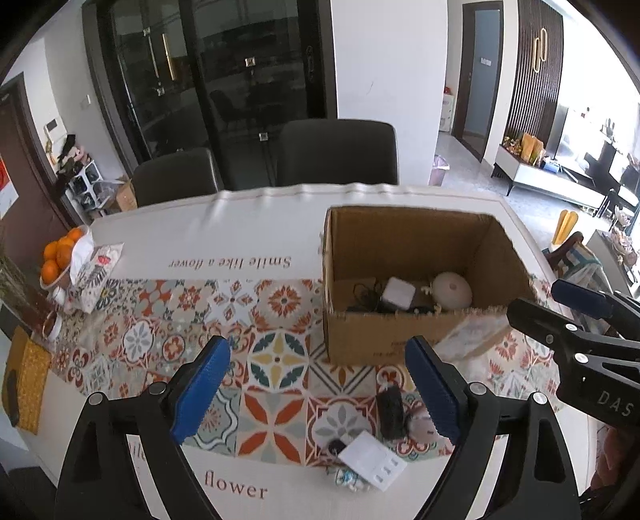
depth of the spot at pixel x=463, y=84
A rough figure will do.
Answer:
209 centimeters
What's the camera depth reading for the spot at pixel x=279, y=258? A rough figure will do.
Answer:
45 centimeters
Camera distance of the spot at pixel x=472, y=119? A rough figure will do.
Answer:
244 centimeters
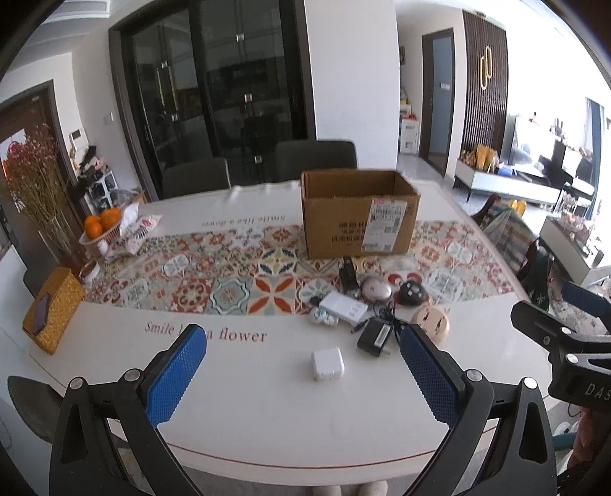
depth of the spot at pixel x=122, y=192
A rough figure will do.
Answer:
159 centimeters
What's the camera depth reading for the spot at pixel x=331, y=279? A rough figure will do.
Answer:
47 centimeters
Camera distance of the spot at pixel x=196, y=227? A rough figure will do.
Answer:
68 centimeters
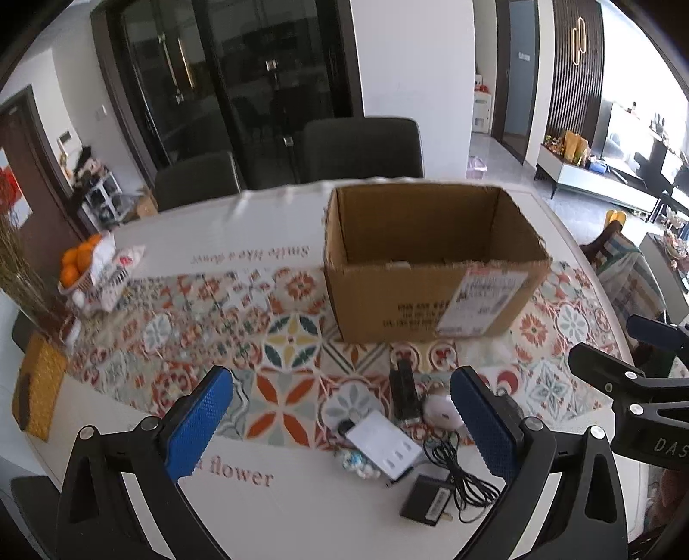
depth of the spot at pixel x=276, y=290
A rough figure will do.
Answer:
43 centimeters
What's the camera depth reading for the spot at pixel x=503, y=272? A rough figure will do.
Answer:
21 centimeters
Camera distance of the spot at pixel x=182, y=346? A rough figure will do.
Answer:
38 centimeters
